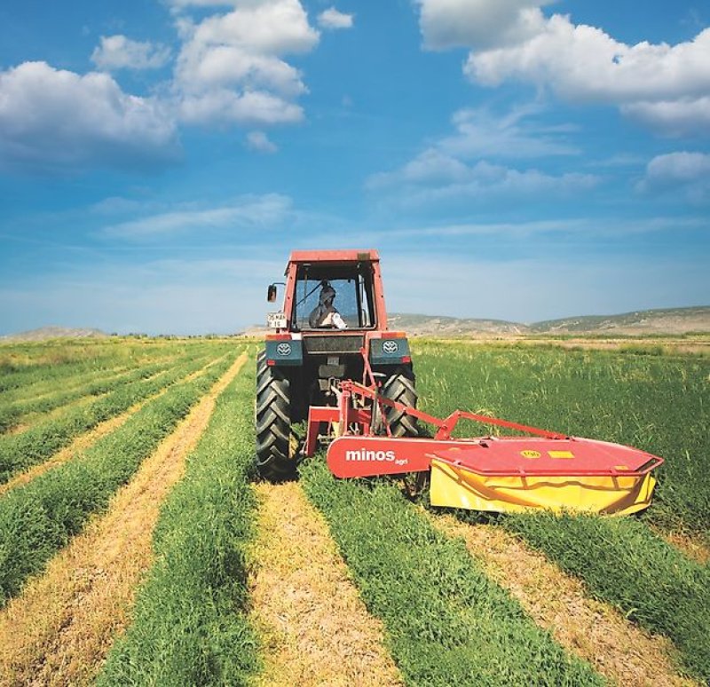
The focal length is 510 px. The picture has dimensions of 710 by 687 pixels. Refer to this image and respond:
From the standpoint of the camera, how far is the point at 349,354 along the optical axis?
6.23 m

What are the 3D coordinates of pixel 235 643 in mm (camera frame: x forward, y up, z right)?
(2875, -1700, -677)

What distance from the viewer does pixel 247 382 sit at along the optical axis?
15492mm

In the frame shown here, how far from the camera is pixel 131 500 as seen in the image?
5.66 meters

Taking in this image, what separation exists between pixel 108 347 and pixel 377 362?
119ft

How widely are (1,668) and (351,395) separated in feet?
12.8

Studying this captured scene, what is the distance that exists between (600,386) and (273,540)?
343 inches

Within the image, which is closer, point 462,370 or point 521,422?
point 521,422

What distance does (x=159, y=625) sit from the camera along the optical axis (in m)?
3.00

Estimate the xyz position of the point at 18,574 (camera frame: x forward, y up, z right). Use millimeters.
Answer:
(3936, -1796, -2617)

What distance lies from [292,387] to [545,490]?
11.3ft

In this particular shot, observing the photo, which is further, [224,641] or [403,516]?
[403,516]

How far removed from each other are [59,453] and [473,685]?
784 cm

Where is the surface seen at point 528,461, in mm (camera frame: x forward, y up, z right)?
(4379, -1024, 1500)

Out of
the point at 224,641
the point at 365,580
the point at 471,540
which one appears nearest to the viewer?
the point at 224,641

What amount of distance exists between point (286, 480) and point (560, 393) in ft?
21.3

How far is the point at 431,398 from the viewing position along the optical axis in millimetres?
10414

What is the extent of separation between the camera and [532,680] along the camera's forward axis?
244cm

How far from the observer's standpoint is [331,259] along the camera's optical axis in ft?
20.1

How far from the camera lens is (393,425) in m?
5.64

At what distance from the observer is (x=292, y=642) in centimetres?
300

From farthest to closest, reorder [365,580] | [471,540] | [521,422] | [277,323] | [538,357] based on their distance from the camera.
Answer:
[538,357]
[521,422]
[277,323]
[471,540]
[365,580]
